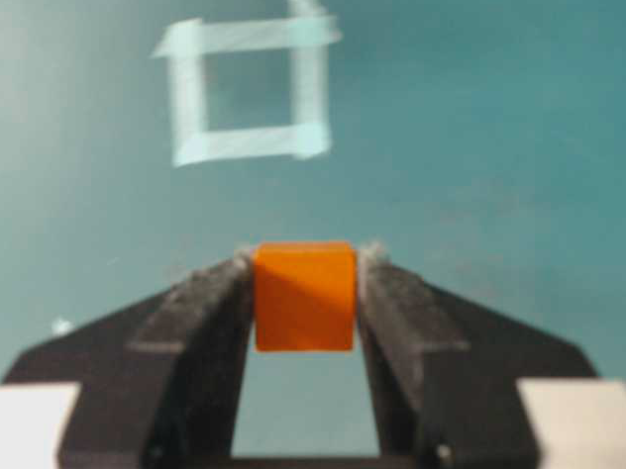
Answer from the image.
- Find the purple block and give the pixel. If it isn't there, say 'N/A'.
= N/A
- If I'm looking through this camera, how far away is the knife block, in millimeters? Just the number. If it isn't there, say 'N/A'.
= N/A
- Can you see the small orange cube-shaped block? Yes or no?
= Yes
